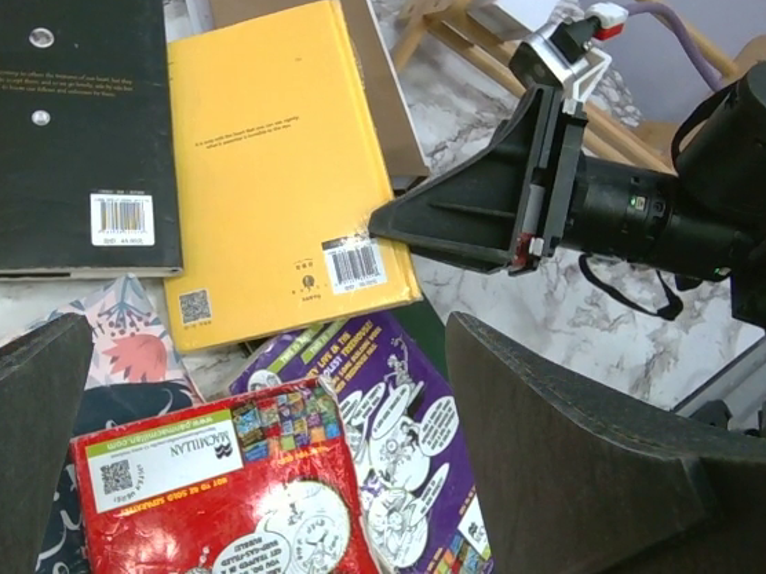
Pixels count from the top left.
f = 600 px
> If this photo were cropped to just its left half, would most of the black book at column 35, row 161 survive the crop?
Yes
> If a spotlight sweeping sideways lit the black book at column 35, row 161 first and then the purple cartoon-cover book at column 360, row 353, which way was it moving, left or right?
Right
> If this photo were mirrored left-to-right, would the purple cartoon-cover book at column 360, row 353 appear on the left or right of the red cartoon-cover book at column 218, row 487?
Left
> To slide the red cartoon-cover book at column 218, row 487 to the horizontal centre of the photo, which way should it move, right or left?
Right
